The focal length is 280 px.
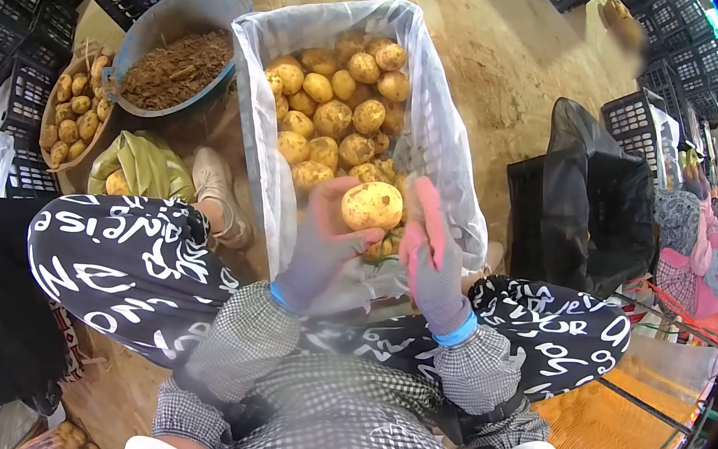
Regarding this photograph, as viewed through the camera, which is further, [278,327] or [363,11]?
[363,11]

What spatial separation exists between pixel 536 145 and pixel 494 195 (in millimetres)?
264

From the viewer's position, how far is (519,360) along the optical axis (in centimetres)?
32.0

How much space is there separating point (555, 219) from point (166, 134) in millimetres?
997

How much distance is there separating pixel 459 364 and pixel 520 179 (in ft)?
2.054

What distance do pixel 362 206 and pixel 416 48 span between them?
355mm

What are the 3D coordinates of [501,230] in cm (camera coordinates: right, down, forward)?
(41.7, 2.0, 75.5)

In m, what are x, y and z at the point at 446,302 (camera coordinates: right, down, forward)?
(0.101, 0.089, 0.304)

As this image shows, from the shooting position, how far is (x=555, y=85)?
0.828 meters

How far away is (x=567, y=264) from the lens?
1.653 ft

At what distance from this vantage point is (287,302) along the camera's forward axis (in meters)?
0.303

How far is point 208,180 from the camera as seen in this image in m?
0.563

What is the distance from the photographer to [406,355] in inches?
14.76

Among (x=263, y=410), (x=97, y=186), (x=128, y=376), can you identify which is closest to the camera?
(x=263, y=410)

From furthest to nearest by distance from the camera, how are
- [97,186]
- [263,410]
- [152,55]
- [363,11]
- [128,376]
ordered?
[128,376] > [152,55] > [97,186] > [363,11] > [263,410]

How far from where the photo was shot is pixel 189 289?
0.274 metres

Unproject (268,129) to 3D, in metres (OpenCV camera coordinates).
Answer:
(-0.153, -0.162, 0.450)

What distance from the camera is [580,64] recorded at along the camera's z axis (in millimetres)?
897

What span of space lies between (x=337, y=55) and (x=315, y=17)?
11.2cm

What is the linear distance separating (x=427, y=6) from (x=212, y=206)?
919 mm

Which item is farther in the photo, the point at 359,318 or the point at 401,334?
the point at 359,318

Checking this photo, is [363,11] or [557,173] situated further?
[557,173]

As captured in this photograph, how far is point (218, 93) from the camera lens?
0.634 meters
